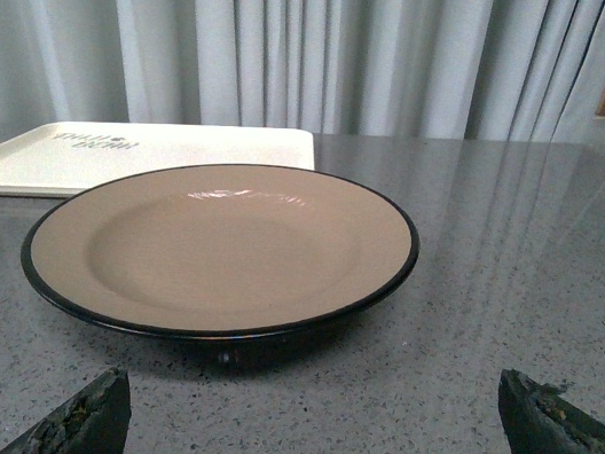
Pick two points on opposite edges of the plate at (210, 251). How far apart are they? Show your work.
Real span ≈ 20.8 cm
Edges: (22, 260), (418, 244)
Span in the image = √((418 − 22)² + (260 − 244)²) = 396 px
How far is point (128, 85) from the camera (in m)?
0.675
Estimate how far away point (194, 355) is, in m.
0.242
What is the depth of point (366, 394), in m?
0.220
